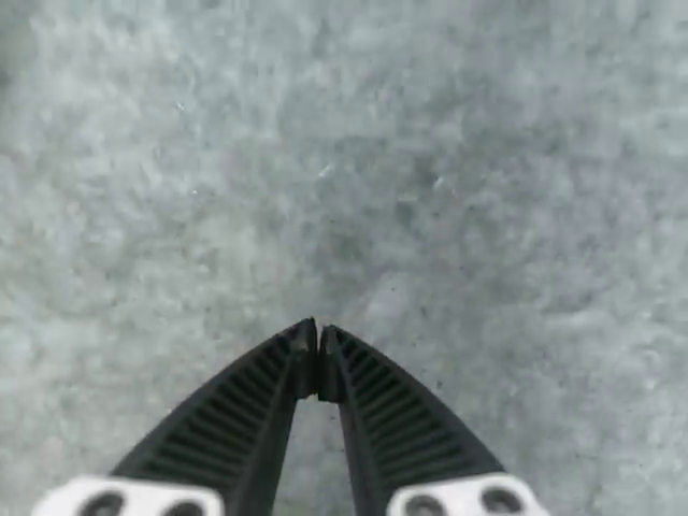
Q: i need the depth for point (x=667, y=133)
[cm] Tell me briefly.
A: The camera's distance to point (x=667, y=133) comes out to 14.6 cm.
Q: Which is nearer to us in this shot, point (x=513, y=391) or point (x=305, y=333)? Answer in a sentence.
A: Between point (x=513, y=391) and point (x=305, y=333), the one more in the foreground is point (x=305, y=333).
Q: how far away is point (x=513, y=391) from point (x=667, y=133)
[cm] Tell me briefly.
A: Between point (x=667, y=133) and point (x=513, y=391), the distance is 9.1 cm.
Q: Find the distance between point (x=26, y=259) and the camera. [cm] Tell me briefly.
A: From the lens, point (x=26, y=259) is about 14.6 cm away.
Q: Estimate depth: point (x=152, y=27). [cm] Tell me briefly.
A: The camera's distance to point (x=152, y=27) comes out to 13.8 cm.
Q: Guess how far point (x=617, y=378) is from the lens. [cm] Tell me briefly.
A: Point (x=617, y=378) sits 15.3 cm from the camera.
